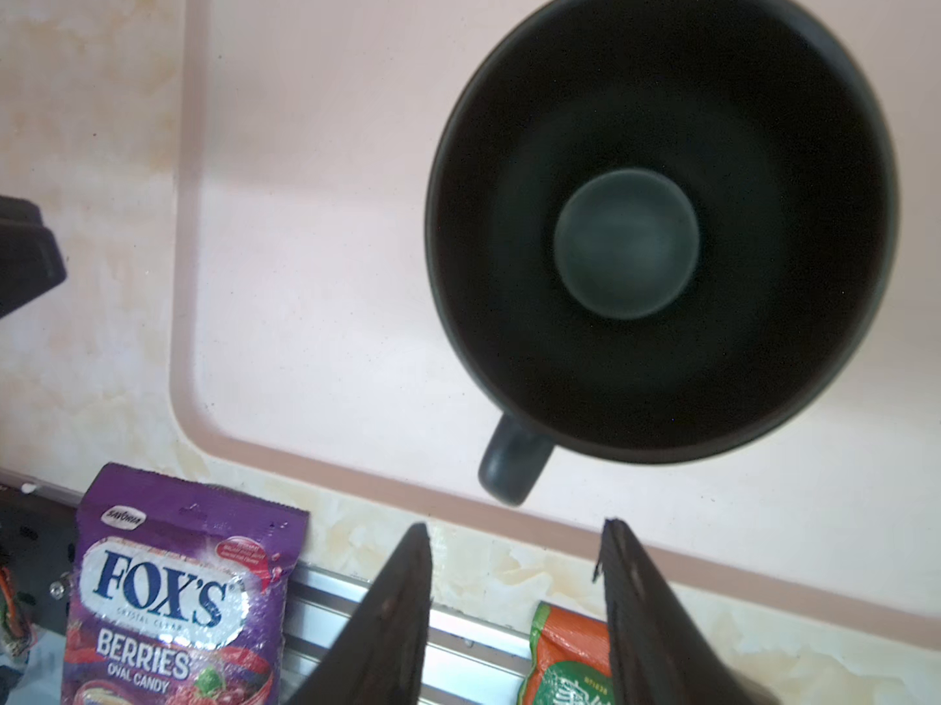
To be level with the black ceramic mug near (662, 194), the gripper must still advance 0.103 meters.
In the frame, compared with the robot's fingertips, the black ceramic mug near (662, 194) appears higher.
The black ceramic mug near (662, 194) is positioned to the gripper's right.
